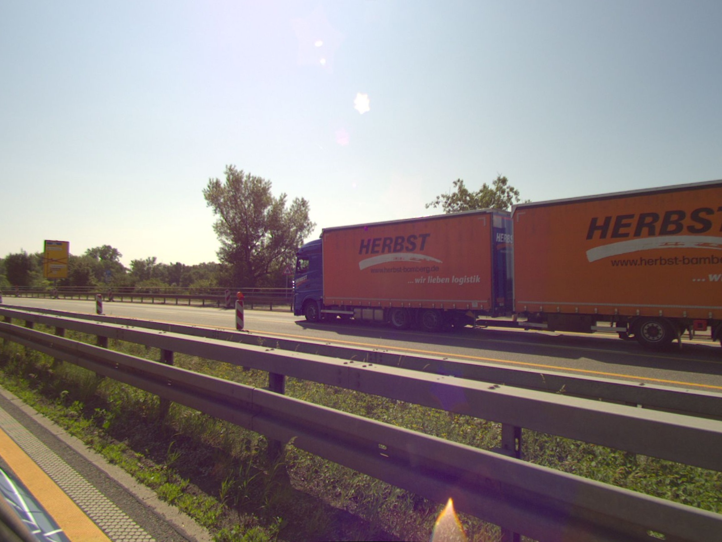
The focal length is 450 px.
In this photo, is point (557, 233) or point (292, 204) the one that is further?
point (292, 204)

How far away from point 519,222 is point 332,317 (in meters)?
8.85

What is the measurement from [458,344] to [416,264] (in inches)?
135

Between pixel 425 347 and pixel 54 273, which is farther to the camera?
pixel 54 273

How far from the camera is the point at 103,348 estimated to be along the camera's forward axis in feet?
34.7

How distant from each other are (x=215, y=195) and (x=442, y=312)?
32.7 meters

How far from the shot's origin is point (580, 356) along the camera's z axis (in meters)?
11.0

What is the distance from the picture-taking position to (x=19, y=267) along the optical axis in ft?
241

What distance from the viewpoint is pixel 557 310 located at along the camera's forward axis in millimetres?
15045

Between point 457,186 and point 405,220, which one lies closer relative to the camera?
point 405,220

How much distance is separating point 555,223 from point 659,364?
240 inches

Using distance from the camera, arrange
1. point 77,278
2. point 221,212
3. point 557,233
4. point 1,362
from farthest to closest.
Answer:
point 77,278 → point 221,212 → point 557,233 → point 1,362

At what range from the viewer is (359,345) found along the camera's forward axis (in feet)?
44.6

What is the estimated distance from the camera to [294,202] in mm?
42864

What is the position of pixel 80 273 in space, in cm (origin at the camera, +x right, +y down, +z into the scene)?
(-3799, 29, 6219)

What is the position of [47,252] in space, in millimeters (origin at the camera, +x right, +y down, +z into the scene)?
(-43592, -2539, 63805)

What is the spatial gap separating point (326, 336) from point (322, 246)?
4919 millimetres

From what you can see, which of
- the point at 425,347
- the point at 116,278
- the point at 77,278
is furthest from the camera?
the point at 77,278

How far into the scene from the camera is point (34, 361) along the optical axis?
8174 mm

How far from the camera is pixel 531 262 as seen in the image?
13.3 metres

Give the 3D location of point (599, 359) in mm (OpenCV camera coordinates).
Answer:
(5663, 2039, 10520)

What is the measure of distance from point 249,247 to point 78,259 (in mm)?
41291

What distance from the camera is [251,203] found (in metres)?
39.7
